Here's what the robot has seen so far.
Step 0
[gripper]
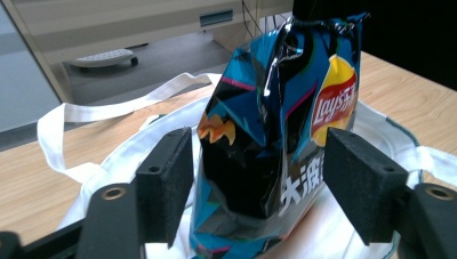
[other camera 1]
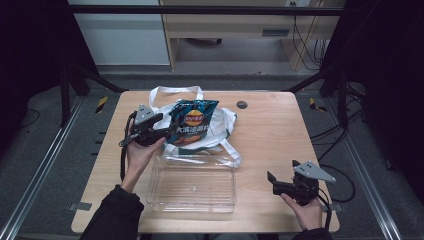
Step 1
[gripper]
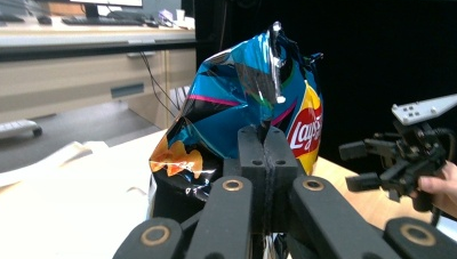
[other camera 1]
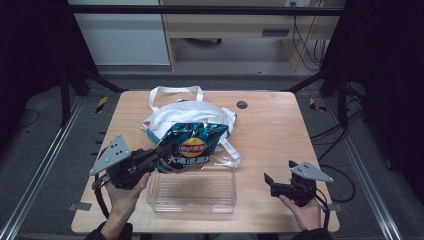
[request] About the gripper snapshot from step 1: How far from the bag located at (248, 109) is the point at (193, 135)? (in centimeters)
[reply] approximately 3.3 cm
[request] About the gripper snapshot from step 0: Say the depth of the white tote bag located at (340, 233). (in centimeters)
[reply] approximately 19.6 cm
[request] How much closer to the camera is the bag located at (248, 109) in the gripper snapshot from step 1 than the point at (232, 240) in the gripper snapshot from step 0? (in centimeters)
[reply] 4.5 cm
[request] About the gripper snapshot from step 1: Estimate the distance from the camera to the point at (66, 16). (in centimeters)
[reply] approximately 152.1 cm
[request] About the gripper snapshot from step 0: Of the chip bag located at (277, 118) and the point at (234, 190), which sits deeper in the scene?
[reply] the point at (234, 190)
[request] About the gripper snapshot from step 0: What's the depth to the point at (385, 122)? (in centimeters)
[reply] approximately 23.5 cm
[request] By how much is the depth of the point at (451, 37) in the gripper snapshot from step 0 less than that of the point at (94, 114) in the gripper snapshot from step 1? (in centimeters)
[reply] 113.7 cm
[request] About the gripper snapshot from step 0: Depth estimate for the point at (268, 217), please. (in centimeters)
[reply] approximately 14.0 cm
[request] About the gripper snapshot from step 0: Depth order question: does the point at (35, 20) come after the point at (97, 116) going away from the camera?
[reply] yes
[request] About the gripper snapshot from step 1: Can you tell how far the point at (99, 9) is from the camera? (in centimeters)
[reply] approximately 163.8 cm
